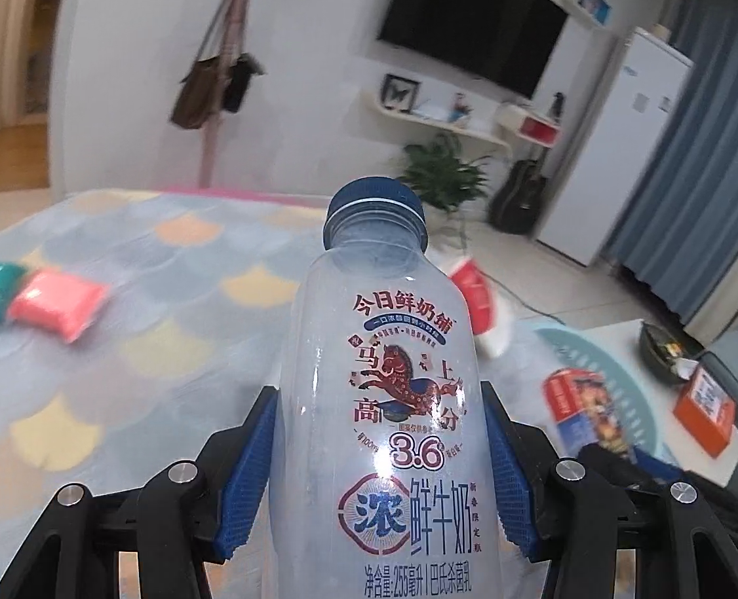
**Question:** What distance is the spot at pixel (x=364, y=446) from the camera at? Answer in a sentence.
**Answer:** The camera depth at the spot at pixel (x=364, y=446) is 0.085 meters.

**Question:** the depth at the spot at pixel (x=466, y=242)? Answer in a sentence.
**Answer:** The distance between the lens and the spot at pixel (x=466, y=242) is 2.234 meters.

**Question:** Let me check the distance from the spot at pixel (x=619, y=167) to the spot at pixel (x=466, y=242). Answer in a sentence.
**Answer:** The estimated distance from the spot at pixel (x=466, y=242) to the spot at pixel (x=619, y=167) is 1.154 meters.

